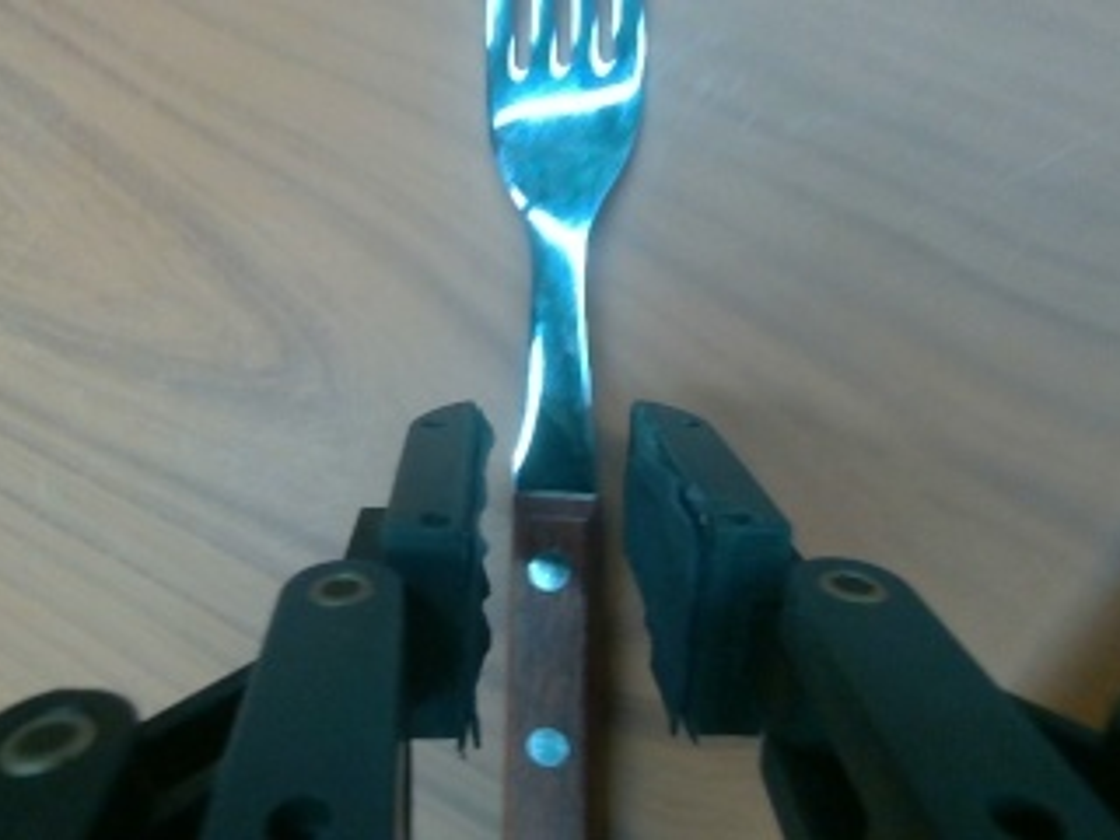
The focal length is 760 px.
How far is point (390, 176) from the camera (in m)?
0.13
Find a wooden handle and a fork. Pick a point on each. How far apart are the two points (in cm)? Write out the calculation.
Wooden handle: at (554, 568), depth: about 9.7 cm
Fork: at (565, 96), depth: about 11.6 cm
Gap across the image: about 6.8 cm
Depth gap = 11.6 - 9.7 = 1.9 cm
Total distance = sqrt(gap across the image^2 + depth gap^2) = sqrt(6.8^2 + 1.9^2) = 7.1 cm
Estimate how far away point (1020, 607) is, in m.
0.11
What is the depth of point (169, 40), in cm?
13.3
